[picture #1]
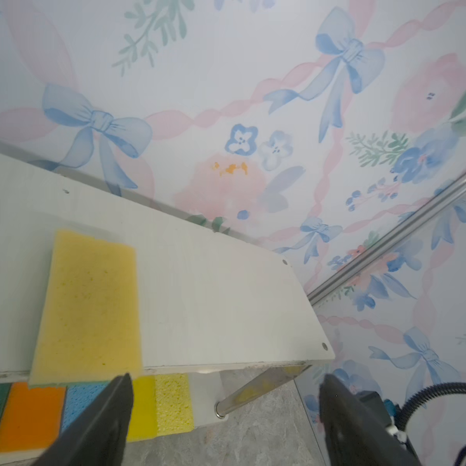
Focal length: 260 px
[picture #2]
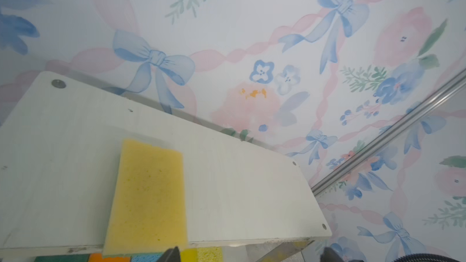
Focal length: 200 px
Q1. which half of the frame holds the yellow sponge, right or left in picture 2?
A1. Left

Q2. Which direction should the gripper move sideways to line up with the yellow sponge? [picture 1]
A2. Left

